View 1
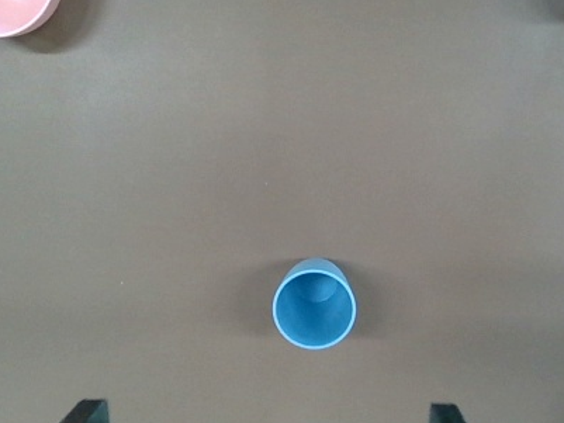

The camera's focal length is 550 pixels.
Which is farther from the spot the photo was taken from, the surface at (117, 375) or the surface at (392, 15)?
surface at (117, 375)
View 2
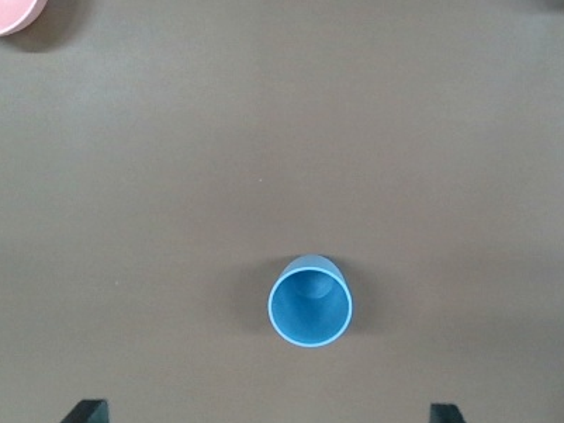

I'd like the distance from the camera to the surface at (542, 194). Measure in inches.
22.6
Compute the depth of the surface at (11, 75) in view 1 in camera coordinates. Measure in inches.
23.9
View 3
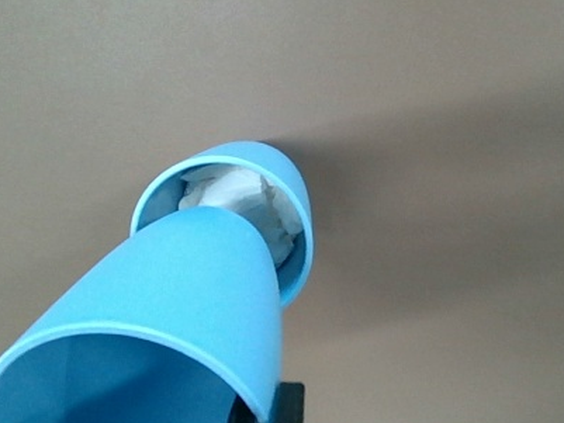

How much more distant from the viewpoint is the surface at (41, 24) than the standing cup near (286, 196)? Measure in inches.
1.9
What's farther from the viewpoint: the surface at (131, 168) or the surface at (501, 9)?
surface at (131, 168)
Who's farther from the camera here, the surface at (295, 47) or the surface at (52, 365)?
surface at (295, 47)
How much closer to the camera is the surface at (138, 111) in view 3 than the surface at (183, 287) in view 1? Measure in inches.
11.9
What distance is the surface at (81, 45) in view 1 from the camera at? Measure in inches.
23.5
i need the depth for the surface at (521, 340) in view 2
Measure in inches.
23.7
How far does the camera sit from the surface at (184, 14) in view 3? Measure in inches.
12.1
